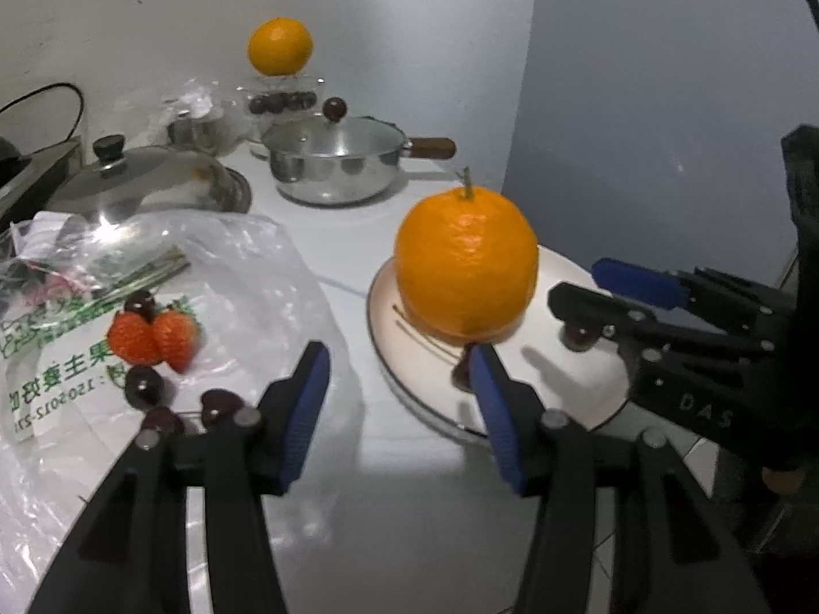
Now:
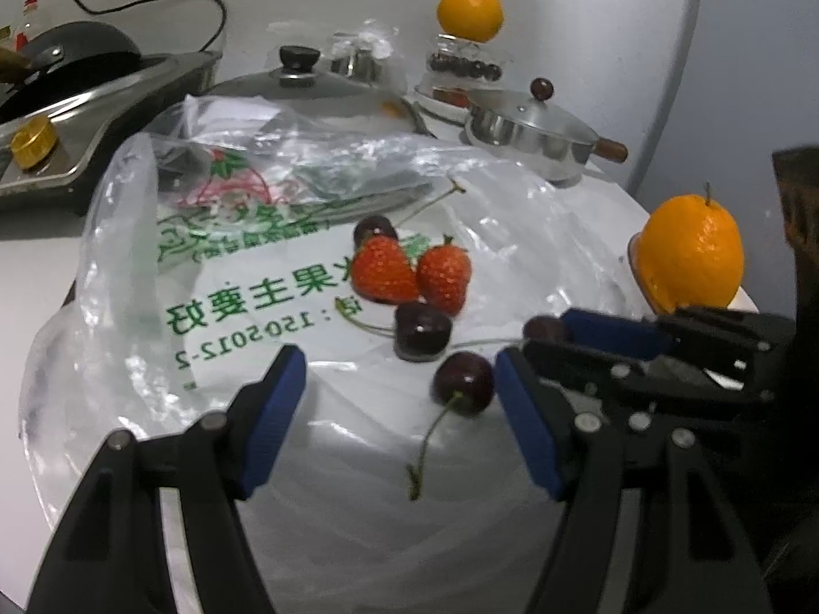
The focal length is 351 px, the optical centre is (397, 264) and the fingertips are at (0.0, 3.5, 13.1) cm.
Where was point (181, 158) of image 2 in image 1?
[19, 270]
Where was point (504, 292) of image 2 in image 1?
[238, 341]
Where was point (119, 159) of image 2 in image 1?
out of view
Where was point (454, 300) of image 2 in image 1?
[171, 359]
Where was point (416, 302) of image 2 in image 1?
[137, 366]
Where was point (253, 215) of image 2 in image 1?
[68, 305]
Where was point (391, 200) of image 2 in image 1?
[163, 271]
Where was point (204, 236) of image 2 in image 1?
[38, 328]
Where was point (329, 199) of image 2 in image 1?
[112, 282]
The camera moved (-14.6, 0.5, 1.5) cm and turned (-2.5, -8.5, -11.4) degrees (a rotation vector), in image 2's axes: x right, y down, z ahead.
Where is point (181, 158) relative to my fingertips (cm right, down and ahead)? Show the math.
In image 1: (19, 270)
Lens distortion: too large to triangulate
Estimated depth ≈ 18.5 cm
Right of the camera ≈ -13.7 cm
Down from the camera ≈ -6.7 cm
From the fingertips = (right, down, depth) - fingertips = (-13.7, -6.7, 18.5) - (0.0, 3.5, 13.1) = (-13.7, -10.2, 5.4) cm
Between the fingers? no
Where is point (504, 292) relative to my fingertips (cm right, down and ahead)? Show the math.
In image 1: (238, 341)
Lens distortion: too large to triangulate
Estimated depth ≈ 20.8 cm
Right of the camera ≈ 6.6 cm
Down from the camera ≈ 1.7 cm
From the fingertips = (right, down, depth) - fingertips = (6.6, 1.7, 20.8) - (0.0, 3.5, 13.1) = (6.6, -1.8, 7.7) cm
Between the fingers? no
